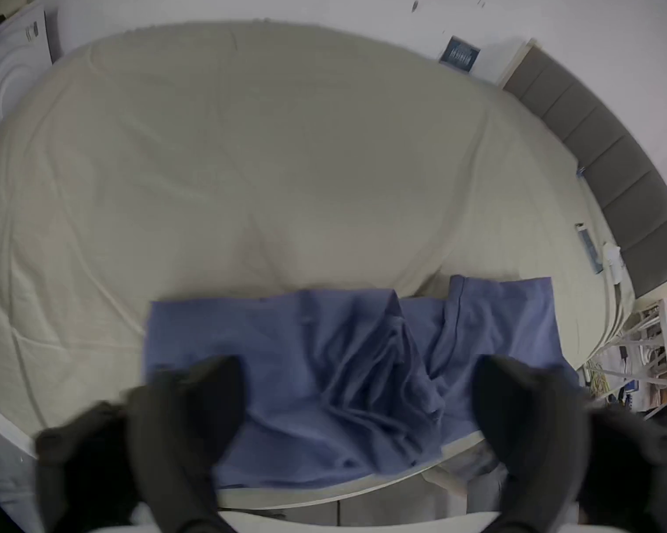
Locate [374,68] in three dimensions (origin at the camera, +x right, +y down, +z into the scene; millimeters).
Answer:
(104, -562, 553)

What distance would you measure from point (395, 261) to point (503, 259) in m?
0.193

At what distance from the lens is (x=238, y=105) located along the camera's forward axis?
0.343m

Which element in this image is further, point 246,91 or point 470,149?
point 470,149

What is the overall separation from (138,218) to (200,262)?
10.4 cm

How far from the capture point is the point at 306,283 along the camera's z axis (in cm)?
24.5

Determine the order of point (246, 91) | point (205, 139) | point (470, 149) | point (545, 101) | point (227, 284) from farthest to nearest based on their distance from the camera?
point (545, 101), point (470, 149), point (246, 91), point (205, 139), point (227, 284)

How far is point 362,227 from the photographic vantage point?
0.948ft

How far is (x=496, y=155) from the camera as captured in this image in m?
0.464

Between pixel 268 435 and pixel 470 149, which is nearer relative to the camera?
pixel 268 435

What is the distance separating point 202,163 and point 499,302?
402mm

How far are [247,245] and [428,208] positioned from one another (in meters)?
0.244

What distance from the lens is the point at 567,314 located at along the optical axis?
1.020 feet

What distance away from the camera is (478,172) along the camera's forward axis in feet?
1.334

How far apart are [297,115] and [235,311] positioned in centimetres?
32.9

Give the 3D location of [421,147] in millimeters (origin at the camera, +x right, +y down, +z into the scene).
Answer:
(155, -212, 393)

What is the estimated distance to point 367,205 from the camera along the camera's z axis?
305mm

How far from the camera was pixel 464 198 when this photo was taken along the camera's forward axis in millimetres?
360

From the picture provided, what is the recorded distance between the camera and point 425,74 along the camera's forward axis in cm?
63.6

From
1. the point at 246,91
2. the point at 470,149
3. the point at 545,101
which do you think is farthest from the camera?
the point at 545,101

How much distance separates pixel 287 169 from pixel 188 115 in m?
0.213

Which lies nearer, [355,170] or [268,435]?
[268,435]

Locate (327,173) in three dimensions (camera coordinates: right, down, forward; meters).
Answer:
(-0.010, -0.122, 0.314)
